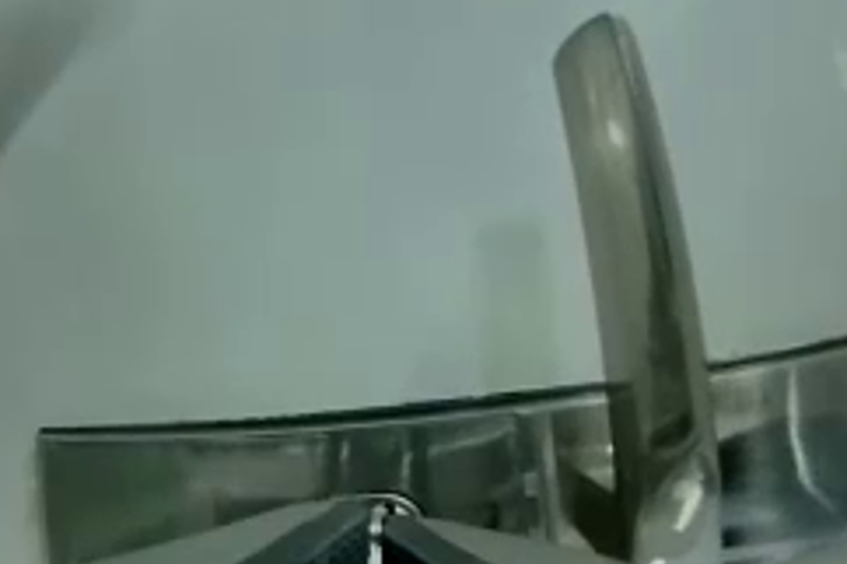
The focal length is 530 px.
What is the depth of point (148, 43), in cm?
21.7
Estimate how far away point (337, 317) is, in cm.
17.8
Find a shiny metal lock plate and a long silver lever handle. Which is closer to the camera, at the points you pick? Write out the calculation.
Shiny metal lock plate: pixel (327, 460), depth ≈ 15.9 cm
Long silver lever handle: pixel (624, 274), depth ≈ 10.7 cm
Compare the depths: 10.7 < 15.9
Closer to the camera: long silver lever handle
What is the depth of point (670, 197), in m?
0.11
